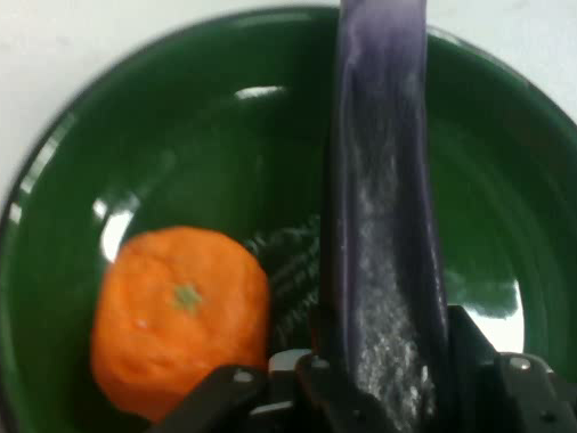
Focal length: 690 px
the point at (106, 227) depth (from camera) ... 25.7 centimetres
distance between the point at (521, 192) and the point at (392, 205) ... 10.7 centimetres
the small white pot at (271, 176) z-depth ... Not in frame
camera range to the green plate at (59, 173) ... 24.2 centimetres
